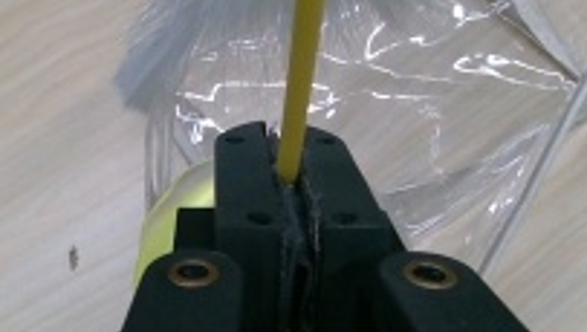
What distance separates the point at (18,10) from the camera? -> The depth is 45.6 cm.
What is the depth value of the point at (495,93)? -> It's about 43.7 cm away.
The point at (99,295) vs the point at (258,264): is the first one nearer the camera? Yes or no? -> No
